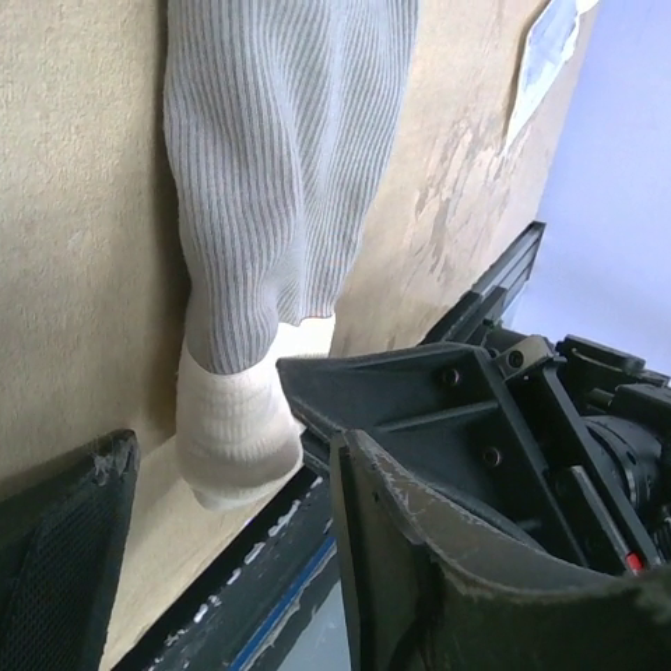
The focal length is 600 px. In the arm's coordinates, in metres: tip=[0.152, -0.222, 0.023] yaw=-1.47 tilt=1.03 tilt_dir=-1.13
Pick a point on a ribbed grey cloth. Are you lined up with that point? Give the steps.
Ribbed grey cloth: at (285, 80)
Spot straight below the gripper: (206, 426)
Gap right in the picture: about 0.022 m
Gap up in the picture: about 0.080 m
Picture right, in the arm's axes = (cos(yaw), sin(yaw)) = (cos(-1.47), sin(-1.47)) = (0.101, -0.995)
Picture up, in the arm's axes = (-sin(yaw), cos(yaw)) = (0.995, 0.101)
Move = gap right * picture right + gap up * picture up = 0.022 * (0.101, -0.995) + 0.080 * (0.995, 0.101) = (0.082, -0.014) m
Goal = tip + move = (0.152, -0.222) + (0.082, -0.014) = (0.234, -0.236) m
Length of the move = sqrt(0.082^2 + (-0.014)^2) = 0.083 m
Lined up (within 0.02 m)? 0.083 >= 0.02, so no
